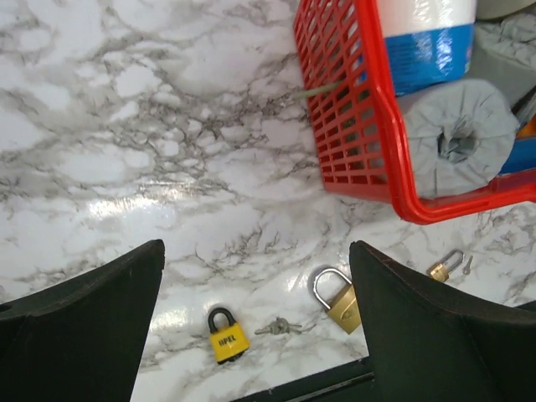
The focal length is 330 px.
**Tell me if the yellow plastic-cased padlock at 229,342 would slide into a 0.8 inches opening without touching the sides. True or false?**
false

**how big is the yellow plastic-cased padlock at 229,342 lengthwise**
2.8 inches

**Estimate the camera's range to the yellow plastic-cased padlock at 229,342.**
16.8 inches

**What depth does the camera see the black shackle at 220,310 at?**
17.5 inches

